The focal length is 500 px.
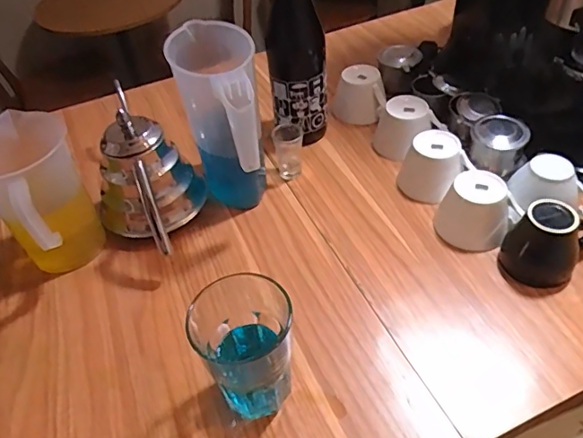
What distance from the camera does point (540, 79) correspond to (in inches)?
29.68

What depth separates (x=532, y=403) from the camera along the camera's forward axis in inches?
18.42

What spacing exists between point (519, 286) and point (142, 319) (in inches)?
16.88

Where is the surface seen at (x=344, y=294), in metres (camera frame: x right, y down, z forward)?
(0.061, 0.087, 0.574)

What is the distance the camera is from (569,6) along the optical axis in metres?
0.642

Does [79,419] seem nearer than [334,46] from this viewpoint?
Yes

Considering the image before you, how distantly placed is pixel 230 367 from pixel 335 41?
0.773 metres

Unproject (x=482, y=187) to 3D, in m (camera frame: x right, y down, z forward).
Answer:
(0.229, -0.038, 0.598)

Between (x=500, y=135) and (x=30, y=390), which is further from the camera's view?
(x=500, y=135)

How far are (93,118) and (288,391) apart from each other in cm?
70.4

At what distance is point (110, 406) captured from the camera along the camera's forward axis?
1.652 feet

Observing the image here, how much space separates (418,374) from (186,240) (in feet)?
1.076

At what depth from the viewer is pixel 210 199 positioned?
69.3 centimetres

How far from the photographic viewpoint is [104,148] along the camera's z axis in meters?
0.595

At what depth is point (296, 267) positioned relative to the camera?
60.3 cm

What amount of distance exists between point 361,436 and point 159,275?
0.304 meters

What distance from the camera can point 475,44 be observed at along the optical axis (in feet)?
2.676

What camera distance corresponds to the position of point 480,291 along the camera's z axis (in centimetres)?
56.1

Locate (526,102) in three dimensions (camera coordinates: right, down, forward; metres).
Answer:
(0.365, -0.181, 0.778)

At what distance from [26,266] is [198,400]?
12.22 inches

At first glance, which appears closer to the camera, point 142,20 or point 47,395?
point 47,395

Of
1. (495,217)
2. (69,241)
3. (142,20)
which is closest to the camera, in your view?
(495,217)

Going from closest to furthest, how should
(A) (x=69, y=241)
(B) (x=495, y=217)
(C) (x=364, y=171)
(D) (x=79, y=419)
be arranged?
(D) (x=79, y=419) < (B) (x=495, y=217) < (A) (x=69, y=241) < (C) (x=364, y=171)
